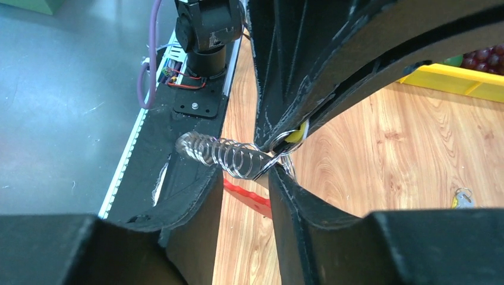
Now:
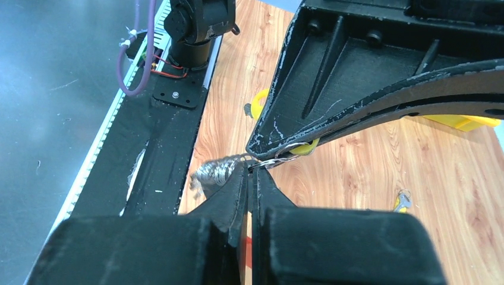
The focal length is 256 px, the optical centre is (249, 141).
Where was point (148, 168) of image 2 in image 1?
[172, 181]
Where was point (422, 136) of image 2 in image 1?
[484, 122]
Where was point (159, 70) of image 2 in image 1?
[178, 83]
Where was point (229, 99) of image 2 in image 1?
[250, 104]
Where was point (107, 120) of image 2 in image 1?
[132, 137]
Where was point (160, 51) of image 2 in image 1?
[180, 64]
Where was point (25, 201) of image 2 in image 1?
hidden
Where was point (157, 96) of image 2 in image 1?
[177, 109]
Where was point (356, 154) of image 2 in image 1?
[397, 150]
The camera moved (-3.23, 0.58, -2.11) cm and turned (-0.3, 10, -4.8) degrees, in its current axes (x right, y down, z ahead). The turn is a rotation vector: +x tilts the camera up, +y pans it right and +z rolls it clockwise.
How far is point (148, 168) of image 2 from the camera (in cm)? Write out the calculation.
Same point in image 1: (172, 181)
Lens distortion: small
Without the rotation = (172, 181) rotated by (0.3, -10, 4.8) degrees = (117, 173)
Disparity in x = 117 - 148 = -31 px
Pixels from centre = 117 - 249 = -132 px
Depth = (focal length × move right - pixels from centre × move ahead) / disparity = (256 × (-3.23) - (-132) × (-2.11)) / (-31) = (-826.88 - 278.52) / (-31) = -1105.4 / (-31) = 35.7 cm
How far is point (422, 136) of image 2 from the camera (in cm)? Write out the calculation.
Same point in image 1: (484, 122)
Lens distortion: small
Without the rotation = (484, 122) rotated by (0.3, -10, 4.8) degrees = (413, 139)
Disparity in x = 413 - 422 = -9 px, too small to triangulate
Depth by eye ≈ 54.8 cm
